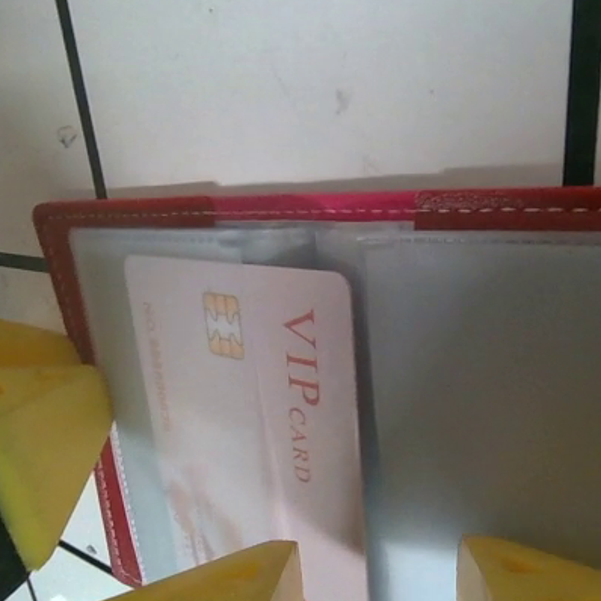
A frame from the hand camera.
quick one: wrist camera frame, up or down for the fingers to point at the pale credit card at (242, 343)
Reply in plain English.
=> Per the wrist feed, pointing the jaws at the pale credit card at (242, 343) needs a move up.
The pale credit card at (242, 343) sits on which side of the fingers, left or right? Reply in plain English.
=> Horizontally, the pale credit card at (242, 343) is offset from the gripper to the left.
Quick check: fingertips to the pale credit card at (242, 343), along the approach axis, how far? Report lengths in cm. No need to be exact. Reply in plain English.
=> The axial distance from the jaws to the pale credit card at (242, 343) is 3cm.
